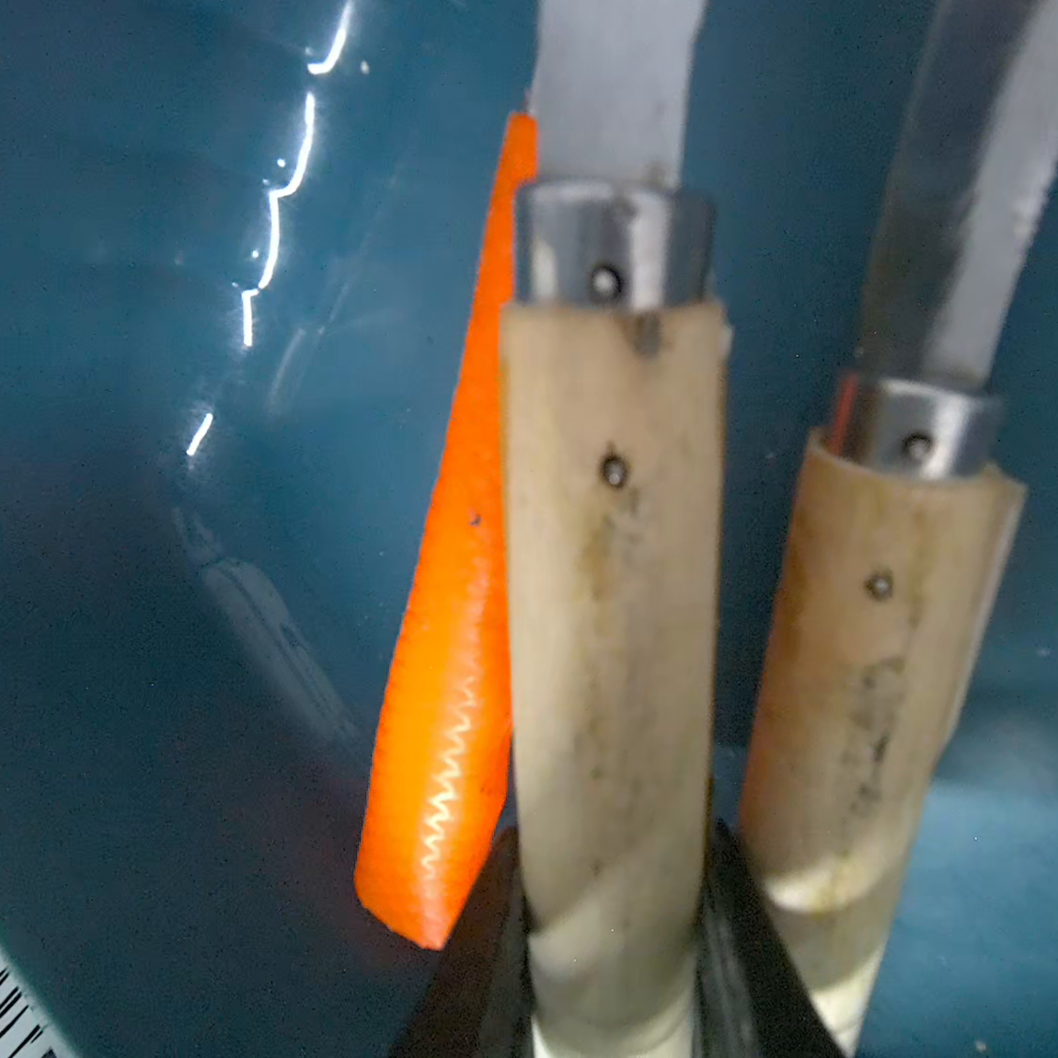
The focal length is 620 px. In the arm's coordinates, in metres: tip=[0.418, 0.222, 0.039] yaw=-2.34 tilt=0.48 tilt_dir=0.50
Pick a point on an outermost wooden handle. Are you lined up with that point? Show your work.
Outermost wooden handle: pixel (895, 546)
Spot straight below the gripper: (615, 858)
Offset right in the image ≈ 0.032 m
Offset up in the image ≈ 0.055 m
Image right, in the arm's axes = (cos(yaw), sin(yaw)) = (cos(-2.34), sin(-2.34)) = (-0.696, -0.718)
Image up, in the arm's axes = (-sin(yaw), cos(yaw)) = (0.718, -0.696)
Move = offset right × image right + offset up × image up = 0.032 × (-0.696, -0.718) + 0.055 × (0.718, -0.696) = (0.017, -0.061) m
Goal = tip + move = (0.418, 0.222) + (0.017, -0.061) = (0.435, 0.161) m
Distance to move = √(0.017² + (-0.061)²) = 0.063 m
Lined up (within 0.02 m)? 0.063 ≥ 0.02, so no
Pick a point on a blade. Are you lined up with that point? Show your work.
Blade: pixel (1029, 9)
Spot straight below the gripper: (615, 858)
Offset right in the image ≈ 0.036 m
Offset up in the image ≈ 0.099 m
Image right, in the arm's axes = (cos(yaw), sin(yaw)) = (cos(-2.34), sin(-2.34)) = (-0.696, -0.718)
Image up, in the arm's axes = (-sin(yaw), cos(yaw)) = (0.718, -0.696)
Move = offset right × image right + offset up × image up = 0.036 × (-0.696, -0.718) + 0.099 × (0.718, -0.696) = (0.046, -0.095) m
Goal = tip + move = (0.418, 0.222) + (0.046, -0.095) = (0.464, 0.127) m
Distance to move = √(0.046² + (-0.095)²) = 0.106 m
Lined up (within 0.02 m)? 0.106 ≥ 0.02, so no
